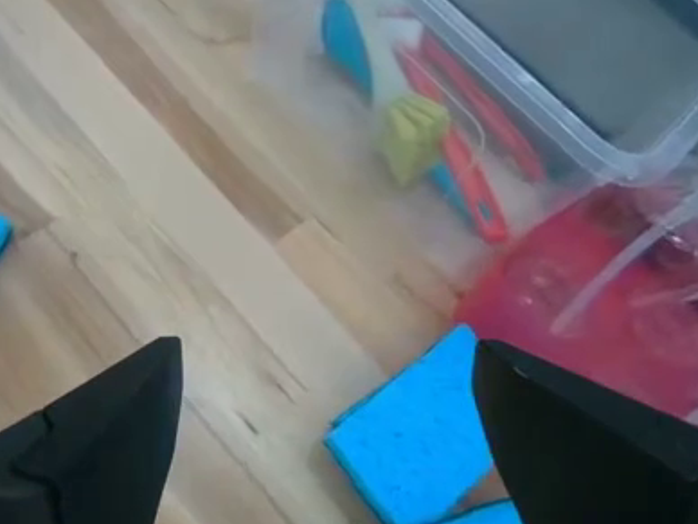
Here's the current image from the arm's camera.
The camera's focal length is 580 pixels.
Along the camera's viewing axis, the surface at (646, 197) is 30.6 centimetres out.
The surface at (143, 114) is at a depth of 36.2 centimetres.
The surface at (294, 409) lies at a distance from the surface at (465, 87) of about 18.8 centimetres.
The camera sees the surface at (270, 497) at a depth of 28.7 centimetres.
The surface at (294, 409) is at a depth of 31.1 centimetres.
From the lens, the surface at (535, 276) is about 35.2 centimetres away.
